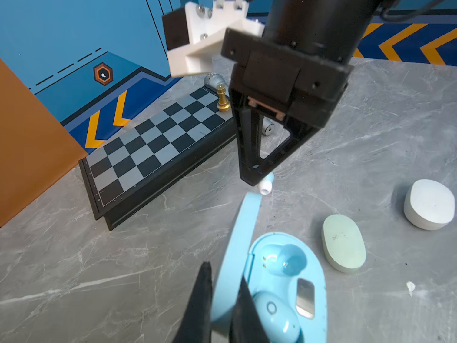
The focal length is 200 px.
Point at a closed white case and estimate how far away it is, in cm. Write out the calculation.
Position in the image: (429, 204)
Endpoints: (425, 229), (434, 180)
Size in the image = √((434 − 425)² + (229 − 180)²) = 50 px
True size ≈ 6.0 cm
Depth = focal length × true size / size in the image = 200 × 6.0 / 50 = 24.0 cm
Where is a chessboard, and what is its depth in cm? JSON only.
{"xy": [153, 149], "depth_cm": 38.2}
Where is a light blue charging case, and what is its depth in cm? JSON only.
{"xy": [311, 263], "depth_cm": 10.7}
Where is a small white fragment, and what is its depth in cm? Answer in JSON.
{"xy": [410, 286], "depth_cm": 21.8}
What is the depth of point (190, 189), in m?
0.354
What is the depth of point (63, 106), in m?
0.432
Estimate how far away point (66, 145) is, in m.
0.457
